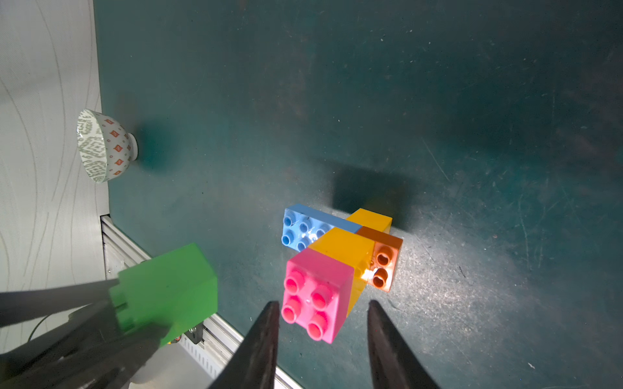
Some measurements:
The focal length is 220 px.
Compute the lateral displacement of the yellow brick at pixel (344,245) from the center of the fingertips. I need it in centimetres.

Approximately 1.7 cm to the right.

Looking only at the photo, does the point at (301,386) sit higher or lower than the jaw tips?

The point at (301,386) is lower in the photo.

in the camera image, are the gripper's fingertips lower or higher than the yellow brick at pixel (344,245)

In the camera image, the gripper's fingertips appear lower than the yellow brick at pixel (344,245).

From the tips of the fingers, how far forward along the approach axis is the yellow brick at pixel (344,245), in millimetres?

49 mm forward.

